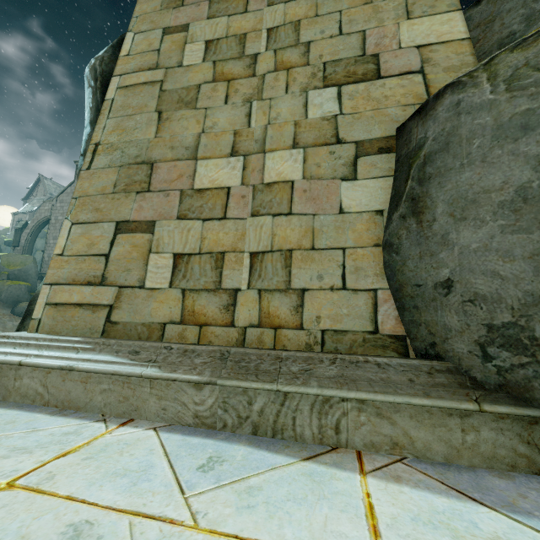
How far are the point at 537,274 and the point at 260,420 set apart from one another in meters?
1.77

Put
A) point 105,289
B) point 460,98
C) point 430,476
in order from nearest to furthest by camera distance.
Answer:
point 430,476, point 460,98, point 105,289

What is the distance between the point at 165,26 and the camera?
335 centimetres

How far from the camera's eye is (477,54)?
111 inches

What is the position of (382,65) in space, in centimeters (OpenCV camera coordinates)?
(105, -190, 251)

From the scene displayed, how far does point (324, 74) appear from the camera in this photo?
2.63 meters

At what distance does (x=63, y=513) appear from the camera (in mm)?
1004

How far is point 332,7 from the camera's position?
9.27 feet

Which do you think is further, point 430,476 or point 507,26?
point 507,26

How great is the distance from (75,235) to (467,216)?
11.3 feet

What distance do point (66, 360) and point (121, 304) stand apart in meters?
0.58

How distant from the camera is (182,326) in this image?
229 cm

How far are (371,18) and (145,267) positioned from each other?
3.29m

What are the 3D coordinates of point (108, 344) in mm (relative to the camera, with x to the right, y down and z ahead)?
(-1344, 621, 2246)

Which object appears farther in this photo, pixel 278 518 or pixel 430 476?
pixel 430 476

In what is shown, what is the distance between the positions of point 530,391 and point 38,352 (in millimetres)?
3462

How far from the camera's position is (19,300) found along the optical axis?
2795 cm

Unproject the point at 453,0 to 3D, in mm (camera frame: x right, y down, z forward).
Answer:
(1714, -2518, 2521)

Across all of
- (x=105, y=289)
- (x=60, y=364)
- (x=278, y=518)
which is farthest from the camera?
(x=105, y=289)

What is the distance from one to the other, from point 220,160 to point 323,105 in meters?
1.10

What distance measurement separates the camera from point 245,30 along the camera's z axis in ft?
9.92

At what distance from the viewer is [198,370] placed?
1.89 m

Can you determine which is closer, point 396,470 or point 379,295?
point 396,470
